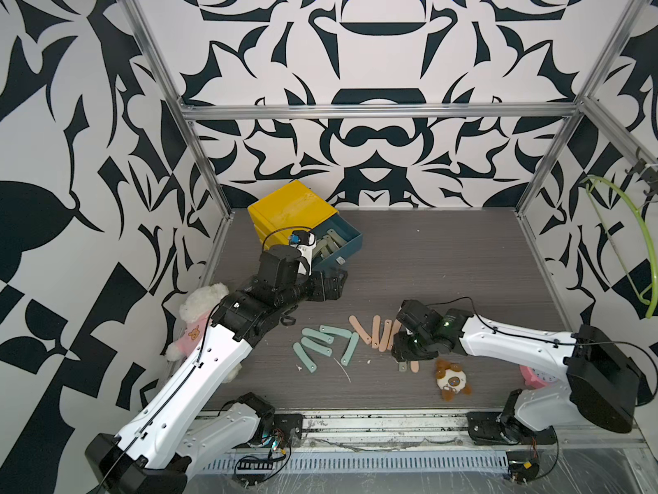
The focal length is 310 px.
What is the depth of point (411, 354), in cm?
74.2
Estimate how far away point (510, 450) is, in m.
0.756
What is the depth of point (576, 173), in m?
0.949
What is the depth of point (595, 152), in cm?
89.5
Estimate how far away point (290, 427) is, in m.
0.751
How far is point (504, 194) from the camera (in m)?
1.213
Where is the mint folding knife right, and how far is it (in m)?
(349, 349), 0.881 m
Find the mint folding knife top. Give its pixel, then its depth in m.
(346, 334), 0.908 m
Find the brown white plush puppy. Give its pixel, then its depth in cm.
(451, 377), 80.4 cm
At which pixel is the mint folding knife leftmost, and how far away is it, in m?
(311, 367), 0.847 m
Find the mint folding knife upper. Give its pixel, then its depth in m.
(307, 332), 0.907 m
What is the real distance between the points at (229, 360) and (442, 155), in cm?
92.5
